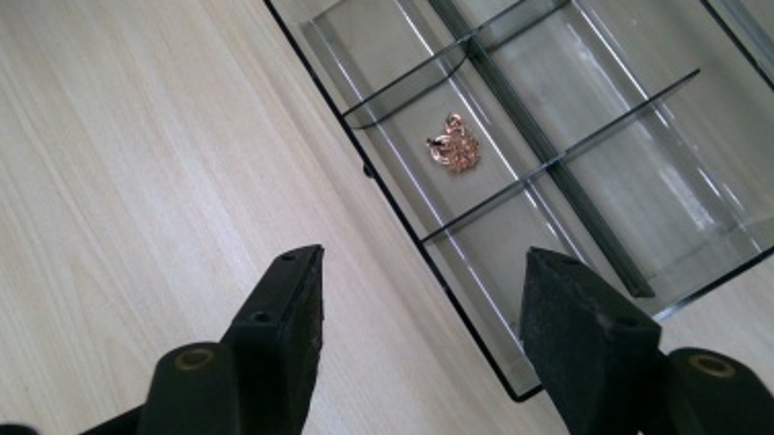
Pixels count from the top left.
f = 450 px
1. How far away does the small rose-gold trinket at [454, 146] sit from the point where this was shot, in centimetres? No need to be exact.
about 19cm
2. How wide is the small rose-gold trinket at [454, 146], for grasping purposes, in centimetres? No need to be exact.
about 2cm
